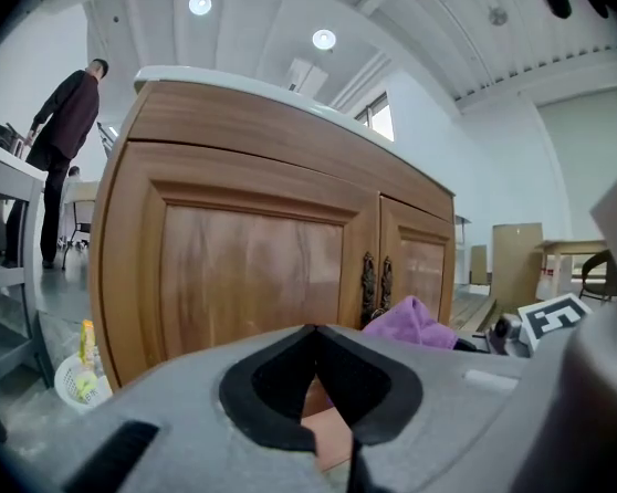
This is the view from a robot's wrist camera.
Going by depth from the camera, is the spot at <426, 296> the nearer one relative to the cloth located at <414, 323>? -> Nope.
Going by depth from the camera, is the spot at <312, 304> the nearer one relative to the spot at <380, 213>? -> Yep.
Going by depth from the camera, is the spot at <231, 137> the nearer one relative to the spot at <167, 174>? -> Nope.
Going by depth from the camera, is the spot at <369, 282> the nearer one relative to the spot at <415, 149>? -> Yep.
What is the true 3D distance from the spot at <231, 137> to the spot at <167, 174>, in meters? Answer in a sentence. -> Measured in 3D, the distance from the spot at <231, 137> to the spot at <167, 174> is 0.062 m.
I need the actual distance from the spot at <369, 282> to the cloth located at <414, 323>, not the on-screen one. Give it in meters. Answer in a sentence. -> The direct distance between the spot at <369, 282> and the cloth located at <414, 323> works out to 0.066 m.
Find the real distance, not the image one, between the spot at <312, 304> and the spot at <426, 296>. Give it in meters. Answer in a sentence. -> From the spot at <312, 304> to the spot at <426, 296> it is 0.241 m.
